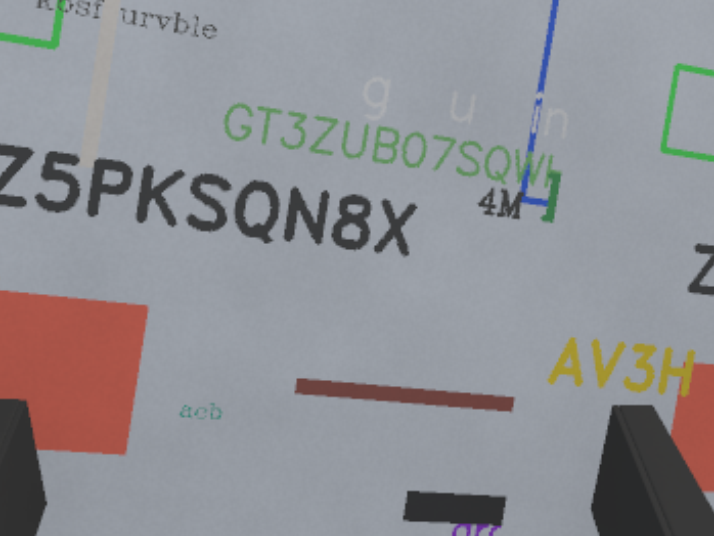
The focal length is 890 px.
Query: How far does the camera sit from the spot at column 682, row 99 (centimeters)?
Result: Around 17 cm.
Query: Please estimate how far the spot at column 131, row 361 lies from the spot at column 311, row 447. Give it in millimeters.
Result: My estimate is 36 mm.
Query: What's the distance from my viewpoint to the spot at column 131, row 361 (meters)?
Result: 0.15 m, roughly.
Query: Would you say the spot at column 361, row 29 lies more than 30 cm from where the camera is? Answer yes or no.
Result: no
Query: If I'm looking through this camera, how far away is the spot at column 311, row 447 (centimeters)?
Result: It's roughly 16 cm from the lens.
